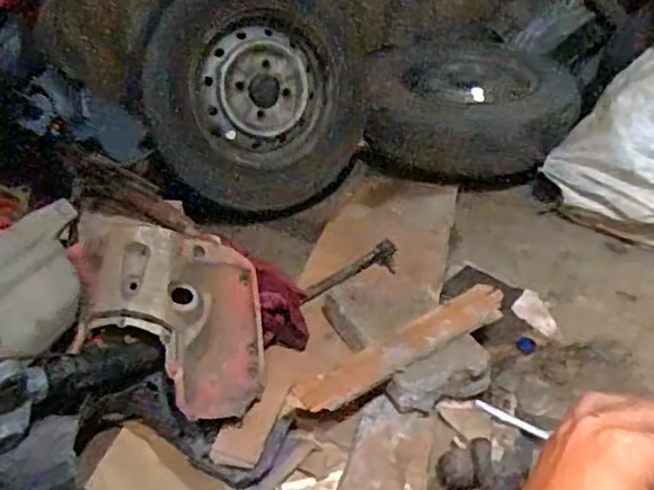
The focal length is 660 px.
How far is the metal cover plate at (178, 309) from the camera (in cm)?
105.9
